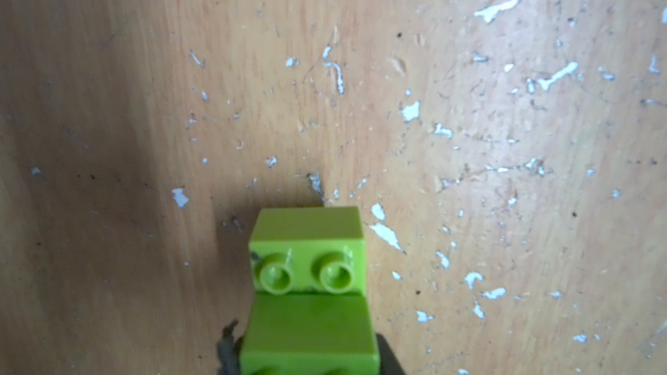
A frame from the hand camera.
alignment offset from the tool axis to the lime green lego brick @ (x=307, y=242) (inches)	0.0 right and 1.3 up
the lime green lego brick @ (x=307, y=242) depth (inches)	3.3
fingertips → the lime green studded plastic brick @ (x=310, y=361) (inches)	1.1
